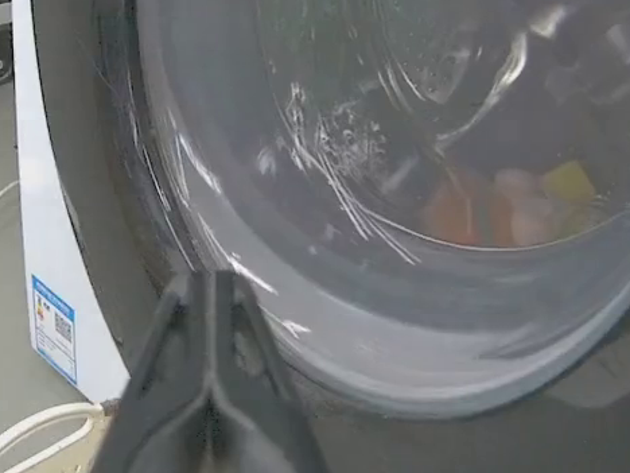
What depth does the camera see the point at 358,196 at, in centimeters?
39.7 centimeters
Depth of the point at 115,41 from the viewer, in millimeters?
392 millimeters
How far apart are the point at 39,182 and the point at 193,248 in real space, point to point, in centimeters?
21.0 centimeters
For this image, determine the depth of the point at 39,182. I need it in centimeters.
53.9 centimeters
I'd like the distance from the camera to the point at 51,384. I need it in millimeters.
680 millimeters
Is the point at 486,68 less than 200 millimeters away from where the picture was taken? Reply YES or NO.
NO
